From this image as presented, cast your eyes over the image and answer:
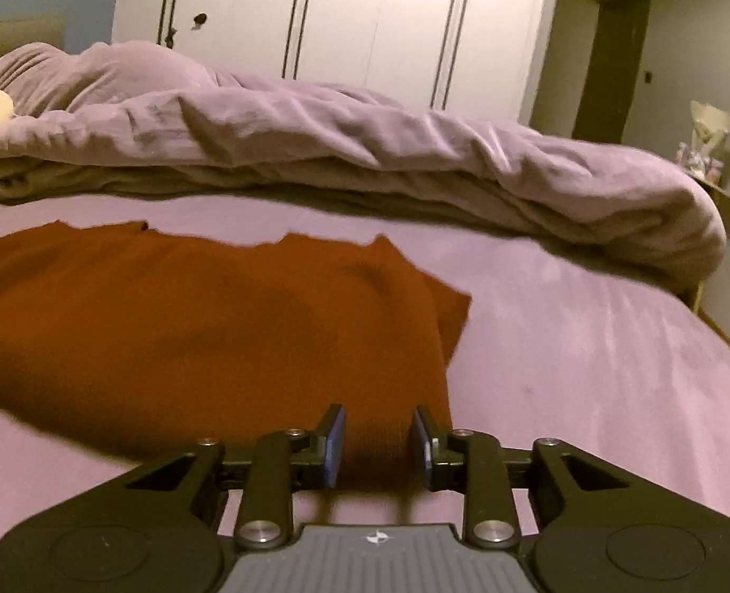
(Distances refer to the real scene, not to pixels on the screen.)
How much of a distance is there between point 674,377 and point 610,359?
0.233ft

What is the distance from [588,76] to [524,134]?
3333 millimetres

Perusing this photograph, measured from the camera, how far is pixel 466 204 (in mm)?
484

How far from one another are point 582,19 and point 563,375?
3791 mm

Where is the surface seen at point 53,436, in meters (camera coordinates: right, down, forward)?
(-0.165, 0.069, 0.150)

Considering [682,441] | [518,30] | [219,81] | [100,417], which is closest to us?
[100,417]

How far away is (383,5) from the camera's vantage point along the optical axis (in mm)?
1601

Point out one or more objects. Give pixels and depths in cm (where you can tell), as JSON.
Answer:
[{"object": "smooth lilac sheet", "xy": [583, 361], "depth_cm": 27.4}, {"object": "dark doorway", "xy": [607, 59], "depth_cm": 237.2}, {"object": "rust-brown knit garment", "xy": [186, 324]}, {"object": "rumpled lilac-grey duvet", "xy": [372, 143], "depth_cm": 46.9}]

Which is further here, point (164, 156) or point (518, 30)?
point (518, 30)

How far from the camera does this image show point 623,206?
0.410 m

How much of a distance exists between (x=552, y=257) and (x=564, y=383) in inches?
9.46

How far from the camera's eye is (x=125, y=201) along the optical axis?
484mm

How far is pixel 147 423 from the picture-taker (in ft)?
0.514

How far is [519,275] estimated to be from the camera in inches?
15.12

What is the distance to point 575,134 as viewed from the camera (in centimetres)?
298.6

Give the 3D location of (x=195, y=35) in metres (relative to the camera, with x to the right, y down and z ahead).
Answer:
(-0.945, -1.462, 1.701)

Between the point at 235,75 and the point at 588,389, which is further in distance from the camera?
the point at 235,75

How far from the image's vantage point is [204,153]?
499mm
